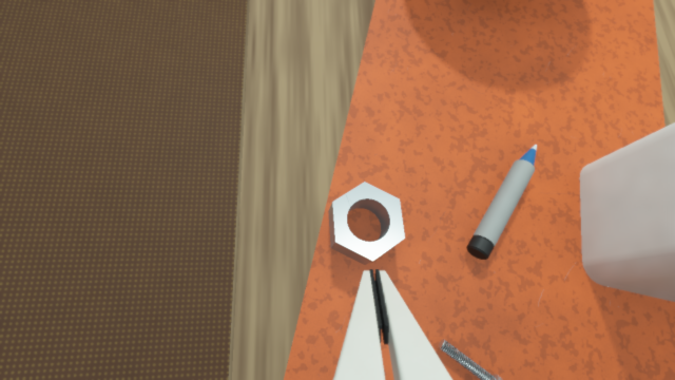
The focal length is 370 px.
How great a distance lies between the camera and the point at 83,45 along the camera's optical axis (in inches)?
37.61

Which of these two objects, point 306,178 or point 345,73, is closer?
point 306,178

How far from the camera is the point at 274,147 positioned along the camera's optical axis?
0.762ft

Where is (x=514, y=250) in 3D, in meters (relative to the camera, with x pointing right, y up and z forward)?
(0.111, -0.038, 0.233)

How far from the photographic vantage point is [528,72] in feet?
0.918

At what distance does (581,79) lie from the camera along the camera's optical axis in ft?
0.935

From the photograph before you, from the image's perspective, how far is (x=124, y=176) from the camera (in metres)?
0.867

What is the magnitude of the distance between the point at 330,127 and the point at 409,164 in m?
0.057

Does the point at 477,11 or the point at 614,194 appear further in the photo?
the point at 477,11

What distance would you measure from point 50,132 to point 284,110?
35.62 inches

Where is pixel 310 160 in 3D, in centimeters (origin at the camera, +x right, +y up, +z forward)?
(-1.7, 1.8, 23.3)

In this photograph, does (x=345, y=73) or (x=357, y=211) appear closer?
(x=357, y=211)

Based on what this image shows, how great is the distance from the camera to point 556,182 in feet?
0.830

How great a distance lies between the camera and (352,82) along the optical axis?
255 mm

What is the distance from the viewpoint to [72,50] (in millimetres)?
947

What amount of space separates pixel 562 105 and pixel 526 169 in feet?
0.254

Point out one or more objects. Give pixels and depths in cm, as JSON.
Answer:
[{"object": "nut", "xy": [377, 206], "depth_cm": 21.5}, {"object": "marker", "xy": [502, 206], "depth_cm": 22.7}, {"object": "bolt", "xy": [466, 361], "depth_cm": 20.1}]

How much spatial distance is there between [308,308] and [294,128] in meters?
0.111
